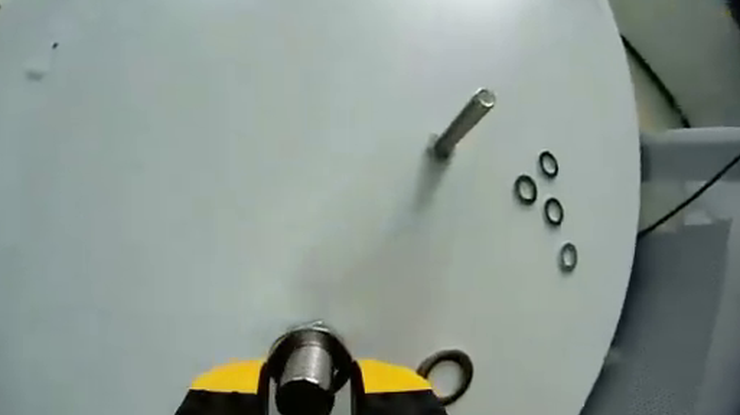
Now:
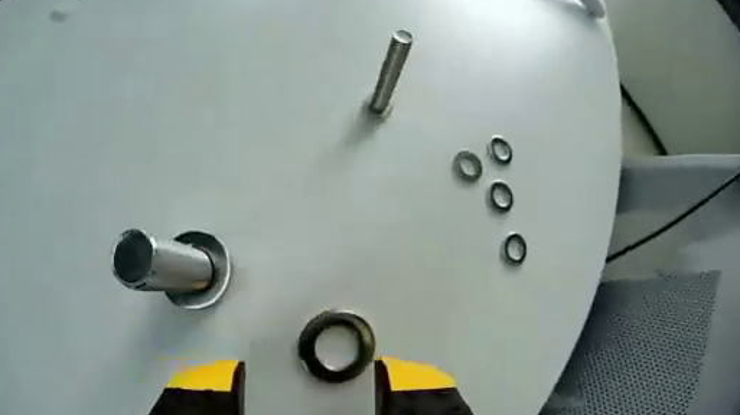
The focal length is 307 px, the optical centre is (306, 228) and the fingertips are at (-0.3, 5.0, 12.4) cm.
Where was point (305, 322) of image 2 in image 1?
[418, 365]
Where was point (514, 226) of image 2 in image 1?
[566, 236]
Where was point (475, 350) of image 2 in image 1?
[545, 351]
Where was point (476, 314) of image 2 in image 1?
[544, 322]
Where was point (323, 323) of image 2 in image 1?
[435, 360]
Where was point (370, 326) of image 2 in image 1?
[470, 356]
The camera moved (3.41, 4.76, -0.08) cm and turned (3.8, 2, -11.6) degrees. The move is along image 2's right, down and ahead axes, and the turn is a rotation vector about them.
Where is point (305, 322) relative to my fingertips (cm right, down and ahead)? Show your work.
In image 1: (418, 365)
Lens distortion: too large to triangulate
Estimated depth ≈ 13.8 cm
Right of the camera ≈ -0.1 cm
Down from the camera ≈ 4.4 cm
Offset = (right, down, depth) - fingertips = (-0.1, 4.4, 13.8) - (-0.3, 5.0, 12.4) = (0.2, -0.6, 1.4) cm
Would the fingertips close on that exact spot? maybe
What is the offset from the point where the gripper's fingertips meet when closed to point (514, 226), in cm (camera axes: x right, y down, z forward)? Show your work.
In image 1: (566, 236)
Lens distortion: too large to triangulate
Estimated depth ≈ 14.6 cm
Right of the camera ≈ 11.8 cm
Down from the camera ≈ -0.1 cm
Offset = (right, down, depth) - fingertips = (11.8, -0.1, 14.6) - (-0.3, 5.0, 12.4) = (12.1, -5.1, 2.2) cm
Would the fingertips close on that exact spot? no
